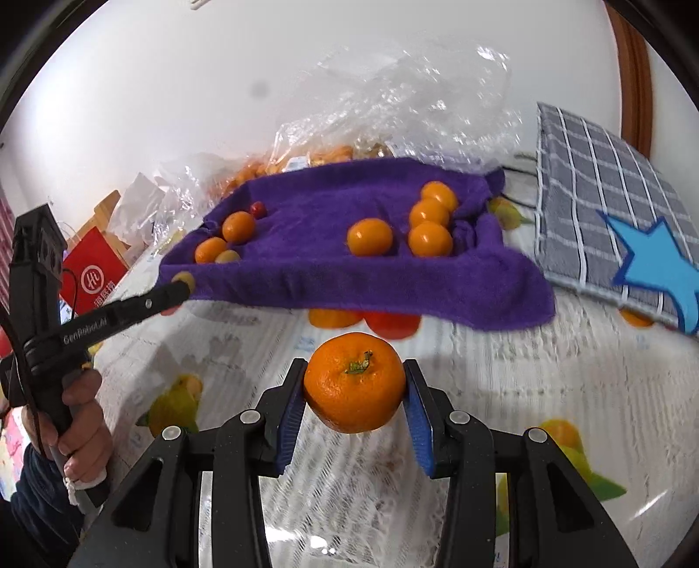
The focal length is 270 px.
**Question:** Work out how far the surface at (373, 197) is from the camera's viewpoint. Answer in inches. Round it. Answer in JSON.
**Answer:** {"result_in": 12}

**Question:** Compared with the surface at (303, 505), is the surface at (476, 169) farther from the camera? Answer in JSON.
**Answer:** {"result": true}

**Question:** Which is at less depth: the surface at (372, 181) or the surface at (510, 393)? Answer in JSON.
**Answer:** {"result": "surface at (510, 393)"}

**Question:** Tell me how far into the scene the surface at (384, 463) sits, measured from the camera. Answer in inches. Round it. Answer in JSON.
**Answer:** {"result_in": 5}

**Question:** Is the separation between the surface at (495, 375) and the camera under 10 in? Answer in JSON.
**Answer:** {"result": true}

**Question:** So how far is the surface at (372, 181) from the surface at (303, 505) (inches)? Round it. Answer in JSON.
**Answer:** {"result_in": 13}

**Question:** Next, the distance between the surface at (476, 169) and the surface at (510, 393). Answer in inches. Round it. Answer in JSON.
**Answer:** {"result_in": 8}

